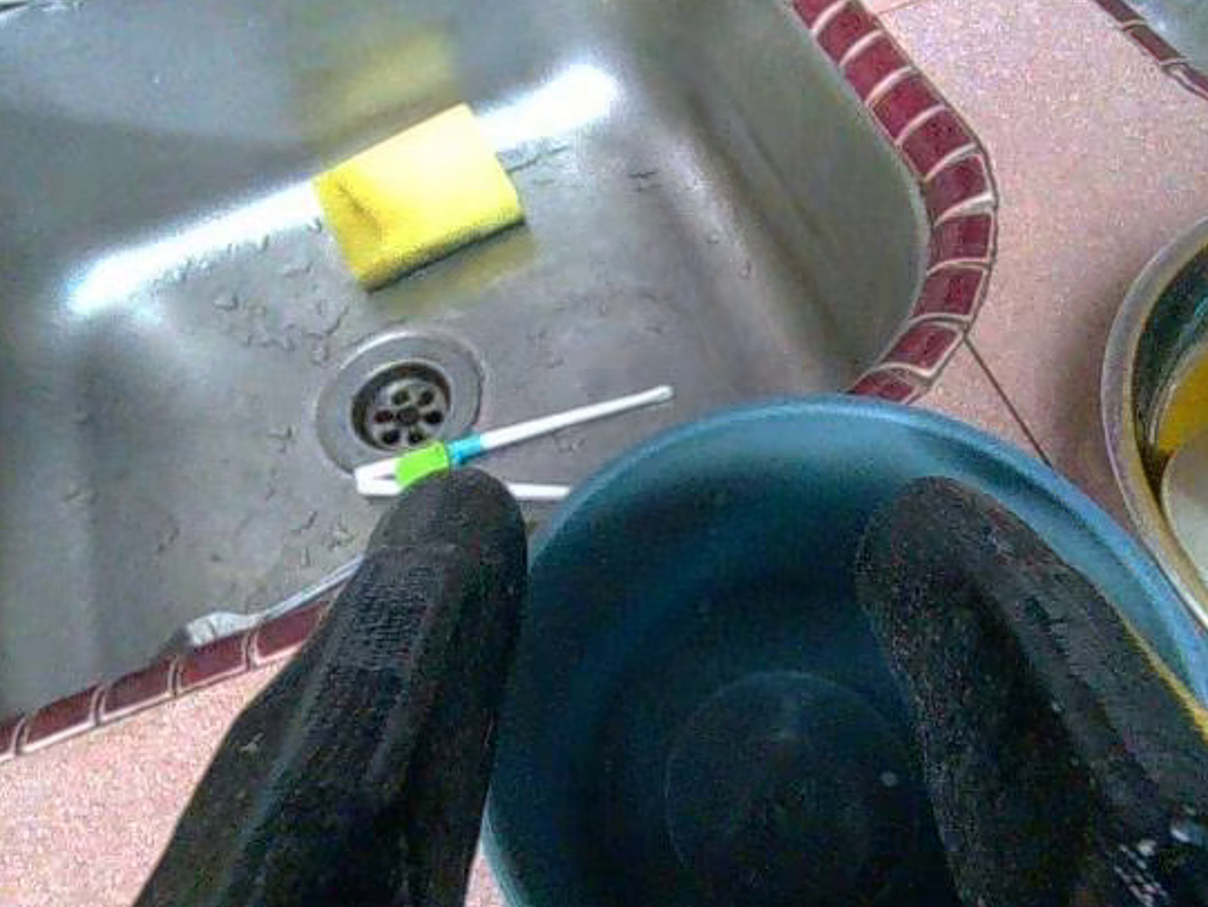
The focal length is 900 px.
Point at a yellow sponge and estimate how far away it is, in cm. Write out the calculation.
Location: (427, 191)
Edge pixels: (335, 234), (497, 159)
Span in the image = sqrt((497 - 335)**2 + (234 - 159)**2) = 179 px
True span ~ 9.2 cm
Distance from the camera = focal length * true span / span in the image = 900 * 9.2 / 179 = 46.3 cm
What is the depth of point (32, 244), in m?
0.44
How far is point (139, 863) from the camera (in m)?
0.20
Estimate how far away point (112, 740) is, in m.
0.21
